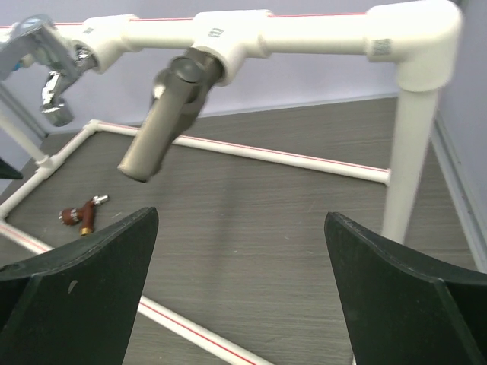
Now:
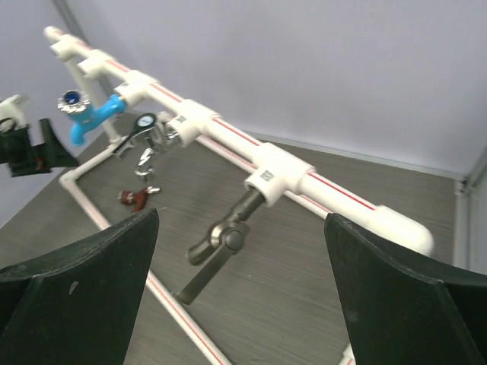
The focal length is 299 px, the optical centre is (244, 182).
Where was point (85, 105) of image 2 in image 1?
out of view
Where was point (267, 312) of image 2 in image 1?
[268, 282]
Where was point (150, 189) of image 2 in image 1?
[96, 199]
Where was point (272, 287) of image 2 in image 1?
[265, 255]
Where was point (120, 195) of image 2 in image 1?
[61, 215]
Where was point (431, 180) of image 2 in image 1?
[390, 103]
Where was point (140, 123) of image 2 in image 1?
[24, 25]
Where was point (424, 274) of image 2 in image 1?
on the gripper
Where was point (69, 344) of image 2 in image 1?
on the gripper
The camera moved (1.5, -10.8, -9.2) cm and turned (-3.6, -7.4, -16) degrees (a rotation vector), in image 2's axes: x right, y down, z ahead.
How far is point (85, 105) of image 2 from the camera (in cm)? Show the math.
Match in image 1: out of view, so can't triangulate
Estimated depth: about 39.2 cm
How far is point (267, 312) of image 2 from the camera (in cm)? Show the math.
Match in image 1: (268, 282)
Lens distortion: small
Without the rotation = (268, 282) rotated by (3.6, 7.4, 16) degrees = (280, 271)
Disparity in y = 271 - 312 = -41 px
Pixels from centre = 271 - 182 = 89 px
Depth = (focal length * move down - pixels from centre * move ahead) / disparity = (299 * (-10.8) - 89 * (-9.2)) / (-41) = (-3229.2 - (-818.8)) / (-41) = -2410.4 / (-41) = 58.8 cm
